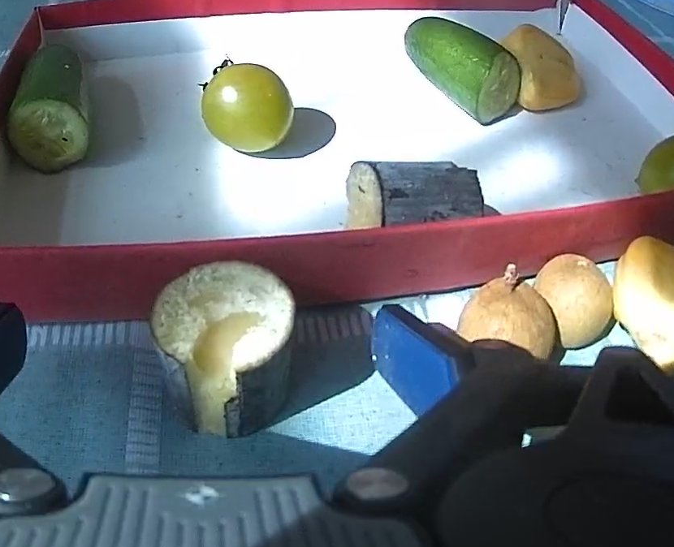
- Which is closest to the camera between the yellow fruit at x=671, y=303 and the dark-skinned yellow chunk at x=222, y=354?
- Weighing the yellow fruit at x=671, y=303 against the dark-skinned yellow chunk at x=222, y=354 for camera distance, the nearer is the dark-skinned yellow chunk.
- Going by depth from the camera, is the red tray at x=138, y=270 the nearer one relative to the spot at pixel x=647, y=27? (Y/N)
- Y
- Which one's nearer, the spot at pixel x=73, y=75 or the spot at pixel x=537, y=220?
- Of the spot at pixel x=73, y=75 and the spot at pixel x=537, y=220, the shallower in depth is the spot at pixel x=537, y=220.
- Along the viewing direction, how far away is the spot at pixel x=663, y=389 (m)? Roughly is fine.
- Measured from the camera, the spot at pixel x=663, y=389 is 0.09 m away.
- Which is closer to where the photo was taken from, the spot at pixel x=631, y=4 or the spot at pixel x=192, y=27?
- Of the spot at pixel x=631, y=4 and the spot at pixel x=192, y=27, the lower depth value goes to the spot at pixel x=192, y=27.
